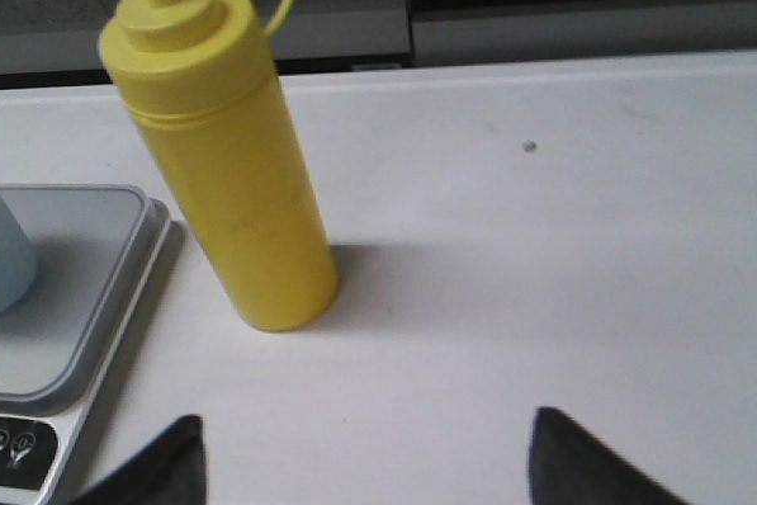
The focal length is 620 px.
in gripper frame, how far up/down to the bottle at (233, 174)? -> The gripper should go 27 mm up.
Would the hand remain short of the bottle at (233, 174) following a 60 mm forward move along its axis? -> Yep.
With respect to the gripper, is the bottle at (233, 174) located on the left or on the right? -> Going by the photo, left.
